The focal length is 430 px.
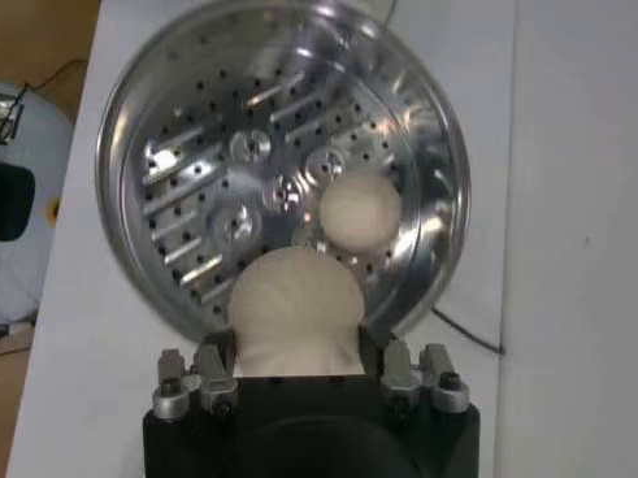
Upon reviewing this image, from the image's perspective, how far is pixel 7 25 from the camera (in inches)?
46.01

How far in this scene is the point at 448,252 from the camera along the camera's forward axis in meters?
0.36

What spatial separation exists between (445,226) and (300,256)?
7.00 inches

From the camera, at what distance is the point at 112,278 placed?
49.0cm

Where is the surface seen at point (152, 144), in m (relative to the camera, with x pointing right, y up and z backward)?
(-0.149, 0.084, -0.375)

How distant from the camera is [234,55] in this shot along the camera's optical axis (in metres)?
0.40

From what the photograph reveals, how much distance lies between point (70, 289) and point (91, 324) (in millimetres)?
48

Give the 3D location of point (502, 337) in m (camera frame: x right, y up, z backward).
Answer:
(0.250, -0.134, -0.601)

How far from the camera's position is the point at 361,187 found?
15.17 inches

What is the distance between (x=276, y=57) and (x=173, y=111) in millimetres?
110

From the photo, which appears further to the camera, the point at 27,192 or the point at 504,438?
the point at 27,192

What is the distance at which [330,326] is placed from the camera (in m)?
0.23

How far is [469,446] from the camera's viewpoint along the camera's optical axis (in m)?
0.14

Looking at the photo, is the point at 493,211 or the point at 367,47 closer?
the point at 367,47

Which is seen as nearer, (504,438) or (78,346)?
(78,346)

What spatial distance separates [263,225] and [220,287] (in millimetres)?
69

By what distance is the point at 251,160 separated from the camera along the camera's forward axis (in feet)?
1.31

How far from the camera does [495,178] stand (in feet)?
2.12

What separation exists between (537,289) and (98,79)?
649 millimetres

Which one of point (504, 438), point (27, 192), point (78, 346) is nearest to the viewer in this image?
point (78, 346)

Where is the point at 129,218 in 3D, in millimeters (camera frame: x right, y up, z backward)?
(-160, 17, -350)

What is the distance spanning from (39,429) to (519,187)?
2.279ft

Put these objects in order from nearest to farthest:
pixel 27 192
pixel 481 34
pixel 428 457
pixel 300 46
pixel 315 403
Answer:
1. pixel 428 457
2. pixel 315 403
3. pixel 300 46
4. pixel 481 34
5. pixel 27 192
